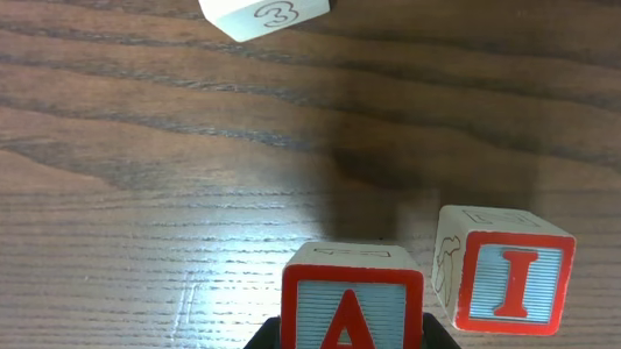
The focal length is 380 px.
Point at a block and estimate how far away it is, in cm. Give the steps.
Pixel: (351, 332)
Opposite edges: (283, 320), (421, 327)
Apparent size = √((421 - 283)² + (327 - 320)²) = 138 px
True size ≈ 2.9 cm
Depth = focal length · true size / apparent size = 380 · 2.9 / 138 = 8.0 cm
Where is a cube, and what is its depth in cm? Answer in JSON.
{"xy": [232, 19], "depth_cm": 9.5}
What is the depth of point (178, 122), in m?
0.125
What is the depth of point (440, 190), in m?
0.128
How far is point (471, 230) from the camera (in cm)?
9.9
